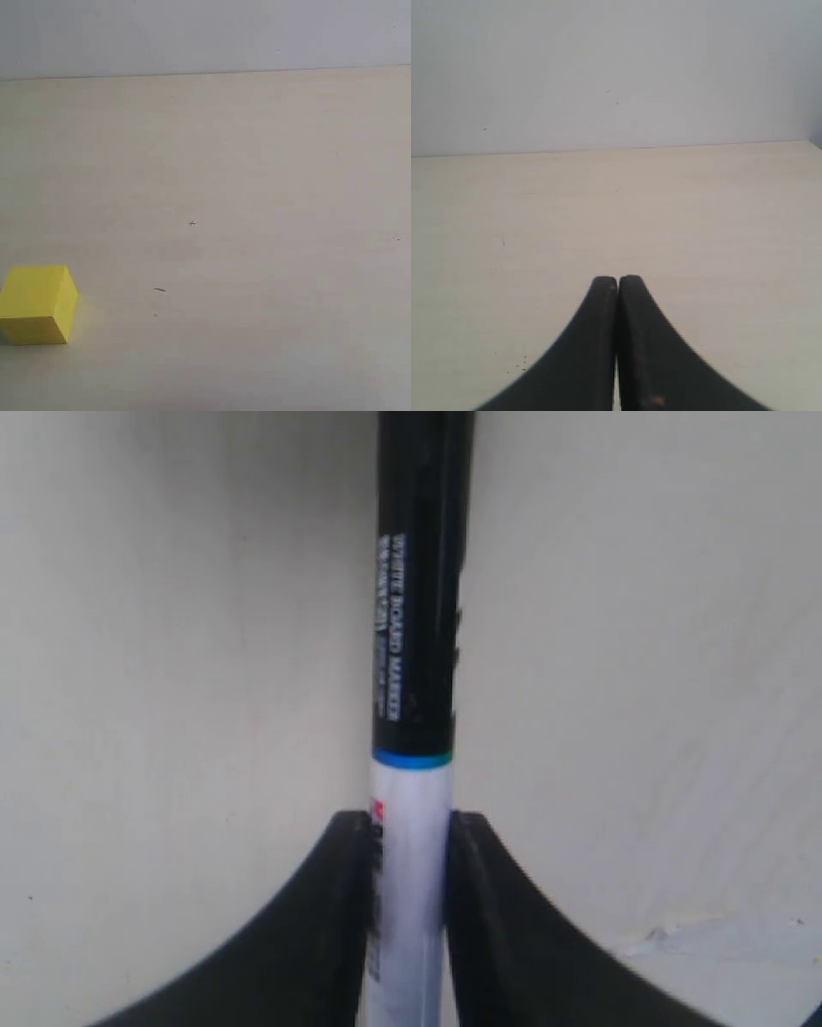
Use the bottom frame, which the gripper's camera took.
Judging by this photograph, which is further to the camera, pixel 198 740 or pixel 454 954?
pixel 198 740

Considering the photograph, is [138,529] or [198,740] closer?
[138,529]

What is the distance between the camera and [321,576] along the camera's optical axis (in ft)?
0.420

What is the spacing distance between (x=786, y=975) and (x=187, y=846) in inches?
7.19

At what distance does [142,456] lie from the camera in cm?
11.6

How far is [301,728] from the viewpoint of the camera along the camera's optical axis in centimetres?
14.9

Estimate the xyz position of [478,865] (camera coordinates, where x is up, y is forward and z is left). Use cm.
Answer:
(-2.6, 9.4, -1.0)

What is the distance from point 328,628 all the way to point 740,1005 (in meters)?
0.183

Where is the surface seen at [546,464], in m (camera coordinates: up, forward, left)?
(0.041, 0.115, -0.025)

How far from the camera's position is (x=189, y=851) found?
6.76 inches

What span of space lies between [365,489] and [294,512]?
1.4 cm

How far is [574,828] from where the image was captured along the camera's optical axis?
16.4 cm

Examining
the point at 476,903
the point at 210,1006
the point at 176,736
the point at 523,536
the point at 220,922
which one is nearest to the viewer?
the point at 210,1006

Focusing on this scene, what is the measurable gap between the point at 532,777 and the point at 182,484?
0.331 feet

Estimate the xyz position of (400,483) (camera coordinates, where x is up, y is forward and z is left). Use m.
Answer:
(0.030, 0.090, 0.001)

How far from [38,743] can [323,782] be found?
6.8 centimetres

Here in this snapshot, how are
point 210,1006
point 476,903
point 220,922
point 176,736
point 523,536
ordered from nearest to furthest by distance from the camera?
point 210,1006, point 476,903, point 523,536, point 176,736, point 220,922

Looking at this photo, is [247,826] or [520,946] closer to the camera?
[520,946]

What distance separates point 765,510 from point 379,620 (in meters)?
0.077

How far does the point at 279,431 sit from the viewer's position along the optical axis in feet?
0.372

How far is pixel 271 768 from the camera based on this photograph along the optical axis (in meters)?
0.155

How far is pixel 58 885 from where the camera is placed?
0.181 meters

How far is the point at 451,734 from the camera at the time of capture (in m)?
0.105
